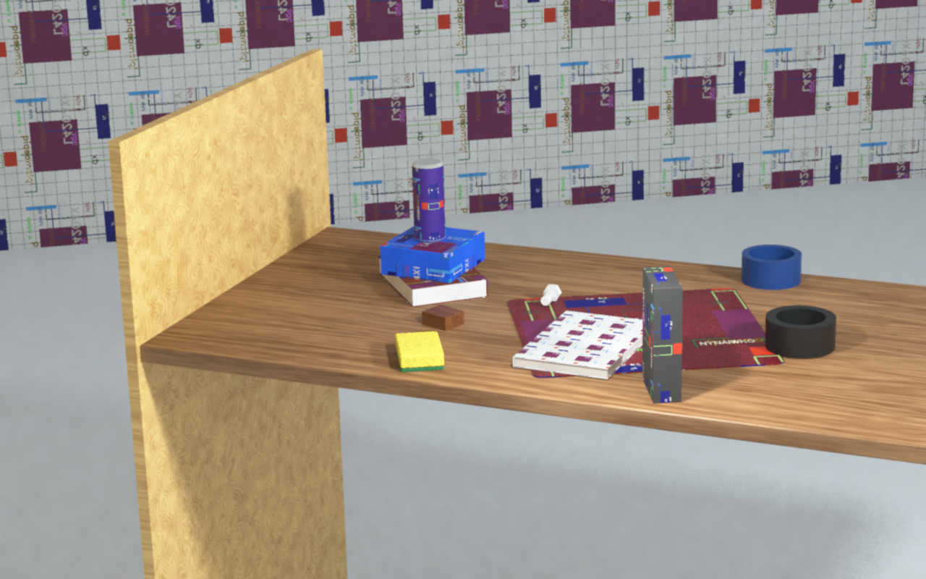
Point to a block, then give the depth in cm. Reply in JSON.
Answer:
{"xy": [443, 317], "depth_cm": 324.5}

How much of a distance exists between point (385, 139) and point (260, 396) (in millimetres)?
3139

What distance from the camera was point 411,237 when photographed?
135.93 inches

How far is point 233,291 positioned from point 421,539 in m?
1.18

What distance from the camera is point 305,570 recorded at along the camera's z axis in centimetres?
386.9

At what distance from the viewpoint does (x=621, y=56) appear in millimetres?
6754

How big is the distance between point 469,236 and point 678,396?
64.5 centimetres

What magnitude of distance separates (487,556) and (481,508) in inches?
9.58

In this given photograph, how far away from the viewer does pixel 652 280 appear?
2914 mm

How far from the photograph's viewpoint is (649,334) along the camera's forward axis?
2.94 m

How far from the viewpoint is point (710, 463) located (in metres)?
4.82

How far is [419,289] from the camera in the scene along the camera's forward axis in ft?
11.03

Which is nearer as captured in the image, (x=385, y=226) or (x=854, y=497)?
(x=854, y=497)

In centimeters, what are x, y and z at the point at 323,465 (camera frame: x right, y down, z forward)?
(-26.6, 33.5, 389.4)

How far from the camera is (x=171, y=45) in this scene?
254.26 inches

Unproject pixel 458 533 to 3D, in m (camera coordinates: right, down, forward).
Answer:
(-0.010, 0.535, 4.494)

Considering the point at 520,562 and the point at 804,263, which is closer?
the point at 520,562

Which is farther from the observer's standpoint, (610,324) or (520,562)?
(520,562)
